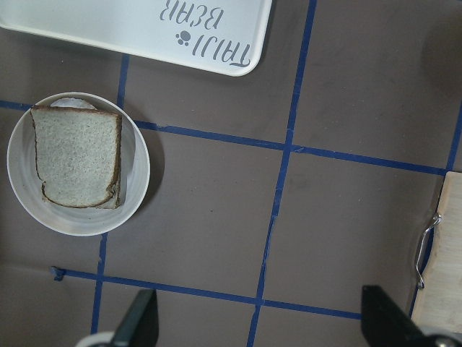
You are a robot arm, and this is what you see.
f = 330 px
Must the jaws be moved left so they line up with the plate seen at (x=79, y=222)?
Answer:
Yes
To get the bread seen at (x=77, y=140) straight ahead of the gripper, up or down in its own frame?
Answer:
Up
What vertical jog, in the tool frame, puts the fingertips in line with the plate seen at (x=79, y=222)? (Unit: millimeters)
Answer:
Down: 45 millimeters
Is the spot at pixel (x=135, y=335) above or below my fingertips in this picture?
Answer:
Below
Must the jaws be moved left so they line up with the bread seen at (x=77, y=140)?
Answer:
Yes
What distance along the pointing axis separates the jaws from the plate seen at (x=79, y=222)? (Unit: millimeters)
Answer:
About 334 millimeters
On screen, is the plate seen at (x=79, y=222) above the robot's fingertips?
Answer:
Yes
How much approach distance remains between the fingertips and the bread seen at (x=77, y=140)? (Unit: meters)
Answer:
About 0.293 meters
